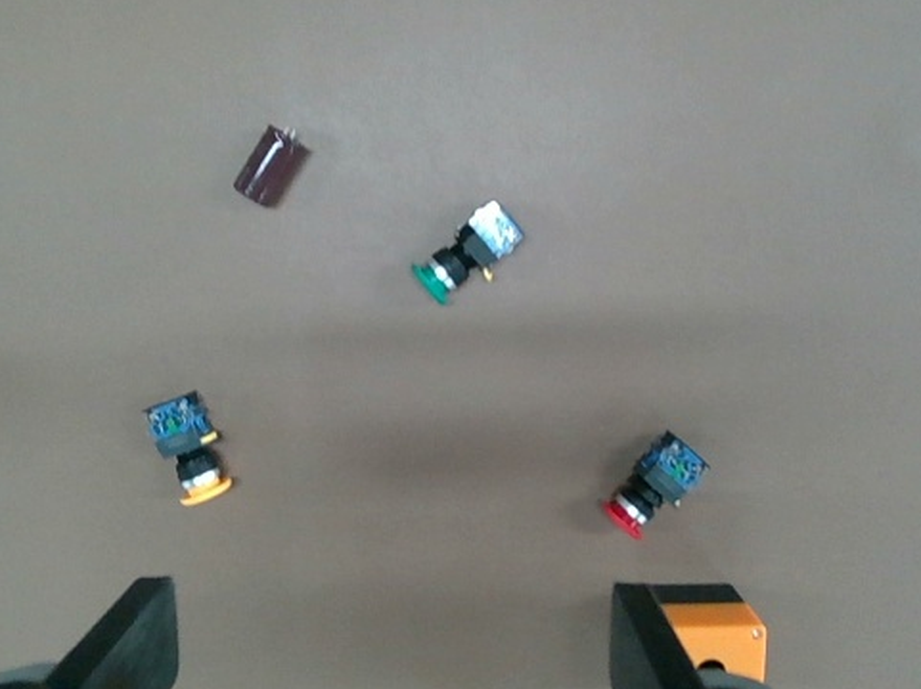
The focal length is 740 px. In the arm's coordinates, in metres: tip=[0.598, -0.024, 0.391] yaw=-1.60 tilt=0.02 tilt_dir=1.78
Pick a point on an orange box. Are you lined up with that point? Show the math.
Orange box: pixel (717, 619)
Spot straight below the gripper: (439, 345)
Gap right in the image ≈ 0.199 m
Gap up in the image ≈ -0.196 m
Image right, in the arm's axes = (cos(yaw), sin(yaw)) = (cos(-1.60), sin(-1.60)) = (-0.029, -1.000)
Image up, in the arm's axes = (-sin(yaw), cos(yaw)) = (1.000, -0.029)
Move = gap right · image right + gap up · image up = 0.199 · (-0.029, -1.000) + (-0.196) · (1.000, -0.029) = (-0.202, -0.193) m
Target = tip + move = (0.598, -0.024) + (-0.202, -0.193) = (0.396, -0.217) m
Distance to move = √((-0.202)² + (-0.193)²) = 0.279 m
Lined up (within 0.02 m)? 0.279 ≥ 0.02, so no
